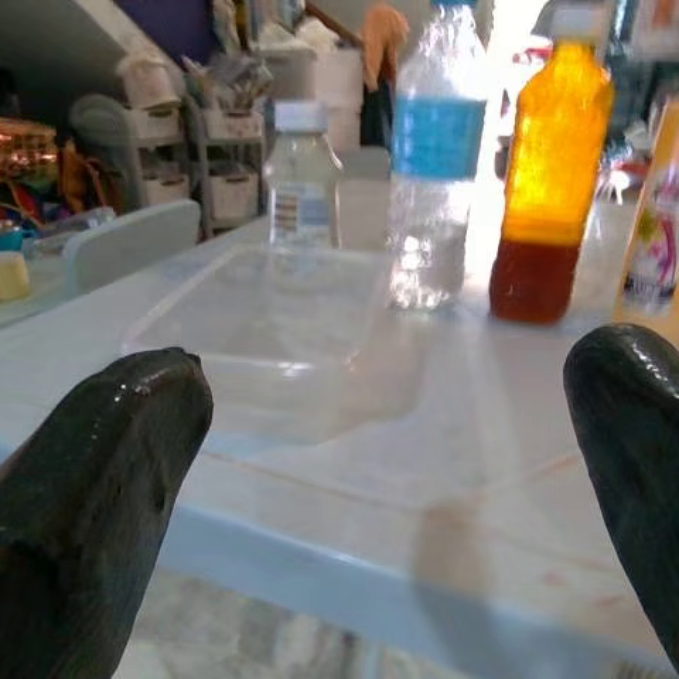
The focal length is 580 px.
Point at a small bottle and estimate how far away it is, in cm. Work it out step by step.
Location: (303, 170)
Opposite edges: (303, 101), (303, 246)
Apparent size = 246 - 101 = 145 px
Physical size ≈ 10.1 cm
Distance = focal length * physical size / apparent size = 580 * 10.1 / 145 = 40.4 cm
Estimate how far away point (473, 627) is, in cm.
19.4
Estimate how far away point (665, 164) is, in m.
0.347
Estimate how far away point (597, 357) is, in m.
0.090
